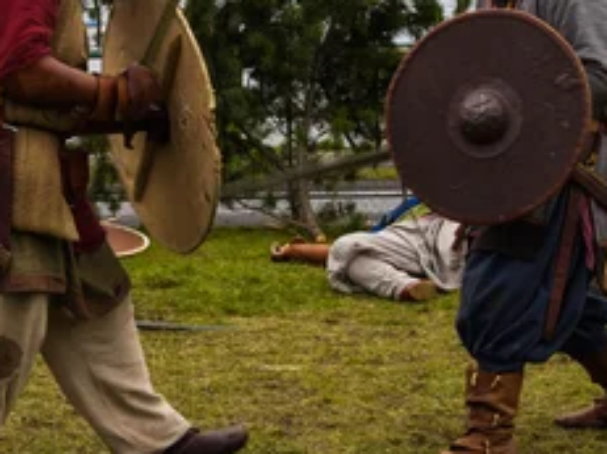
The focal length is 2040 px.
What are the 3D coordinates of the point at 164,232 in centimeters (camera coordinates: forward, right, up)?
(487, -33, -1)

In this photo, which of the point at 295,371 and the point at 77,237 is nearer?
the point at 77,237

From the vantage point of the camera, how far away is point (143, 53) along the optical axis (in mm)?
4931

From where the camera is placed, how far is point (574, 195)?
5.00 m

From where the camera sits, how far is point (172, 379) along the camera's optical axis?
6307 mm

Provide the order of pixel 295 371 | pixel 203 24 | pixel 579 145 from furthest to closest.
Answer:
pixel 203 24
pixel 295 371
pixel 579 145

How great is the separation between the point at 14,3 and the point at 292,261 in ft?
14.5

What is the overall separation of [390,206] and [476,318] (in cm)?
578

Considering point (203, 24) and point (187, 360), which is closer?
point (187, 360)

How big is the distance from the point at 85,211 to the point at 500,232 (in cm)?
101

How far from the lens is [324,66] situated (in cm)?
983

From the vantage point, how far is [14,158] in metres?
4.60

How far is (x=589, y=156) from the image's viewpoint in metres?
5.10

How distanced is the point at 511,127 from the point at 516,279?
16.0 inches

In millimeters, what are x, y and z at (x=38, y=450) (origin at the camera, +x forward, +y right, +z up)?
(5338, -695, -585)

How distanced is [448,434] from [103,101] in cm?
151

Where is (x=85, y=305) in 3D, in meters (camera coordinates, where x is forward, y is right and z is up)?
(4.74, -0.51, -0.18)

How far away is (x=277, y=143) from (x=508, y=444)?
16.2 feet

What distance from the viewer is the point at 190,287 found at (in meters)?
8.06

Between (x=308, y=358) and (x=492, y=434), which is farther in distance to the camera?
(x=308, y=358)

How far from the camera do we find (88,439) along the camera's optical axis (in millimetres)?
5481

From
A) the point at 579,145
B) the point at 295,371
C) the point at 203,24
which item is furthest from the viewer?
the point at 203,24

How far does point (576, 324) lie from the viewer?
5206 millimetres
